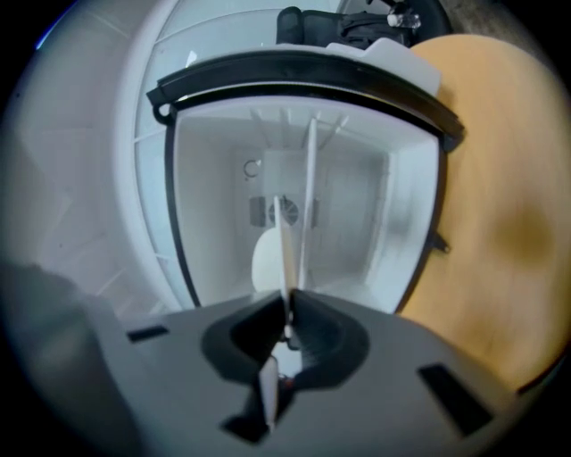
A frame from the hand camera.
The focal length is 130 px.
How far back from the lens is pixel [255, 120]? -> 16.3 centimetres
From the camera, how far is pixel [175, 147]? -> 13.8 centimetres
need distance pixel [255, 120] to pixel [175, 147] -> 12.0 centimetres
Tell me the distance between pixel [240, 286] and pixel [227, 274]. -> 4.5 centimetres
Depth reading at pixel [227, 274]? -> 31.1 centimetres
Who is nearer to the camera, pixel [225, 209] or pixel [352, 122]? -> pixel [352, 122]
